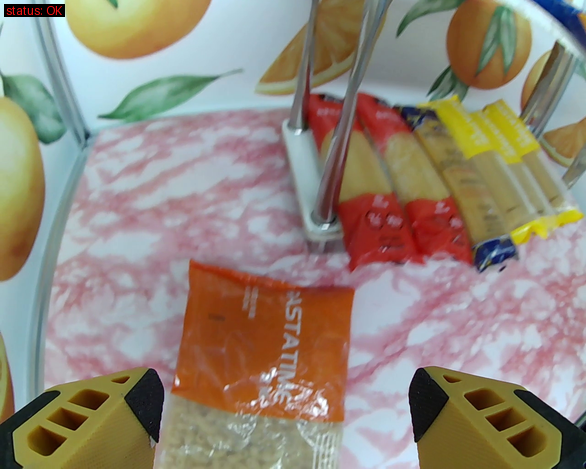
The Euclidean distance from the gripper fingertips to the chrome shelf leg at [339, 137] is 19 cm.
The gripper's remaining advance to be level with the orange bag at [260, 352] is 13 cm.
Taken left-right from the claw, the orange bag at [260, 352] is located 1 cm to the left.
